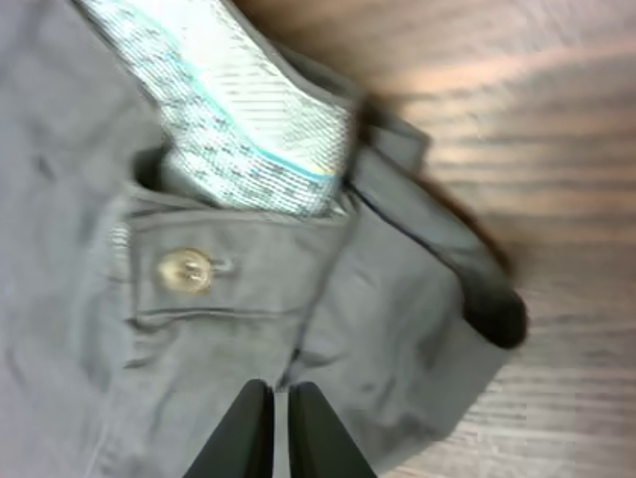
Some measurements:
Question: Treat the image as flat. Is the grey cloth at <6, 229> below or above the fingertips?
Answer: above

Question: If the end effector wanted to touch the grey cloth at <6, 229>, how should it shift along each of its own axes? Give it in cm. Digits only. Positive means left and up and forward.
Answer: [14.0, -3.4, 15.4]

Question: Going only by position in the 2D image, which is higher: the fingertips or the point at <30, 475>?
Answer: the fingertips

